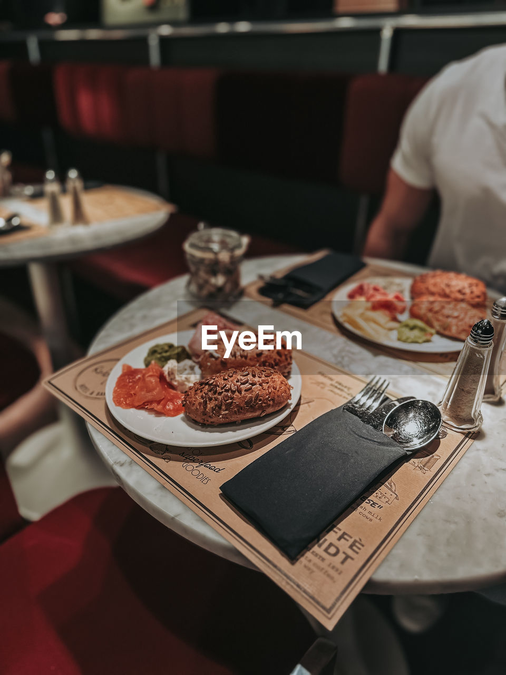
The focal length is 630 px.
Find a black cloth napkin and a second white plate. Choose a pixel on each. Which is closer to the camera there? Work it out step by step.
Black cloth napkin: at (312, 478), depth ≈ 60.3 cm
Second white plate: at (392, 336), depth ≈ 84.6 cm
Depths: 60.3 < 84.6
Closer: black cloth napkin
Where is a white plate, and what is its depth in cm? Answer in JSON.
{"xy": [182, 422], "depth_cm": 66.8}
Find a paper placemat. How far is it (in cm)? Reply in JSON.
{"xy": [219, 464], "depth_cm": 62.7}
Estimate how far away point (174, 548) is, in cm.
77.3
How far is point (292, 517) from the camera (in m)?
0.56
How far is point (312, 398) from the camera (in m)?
0.72
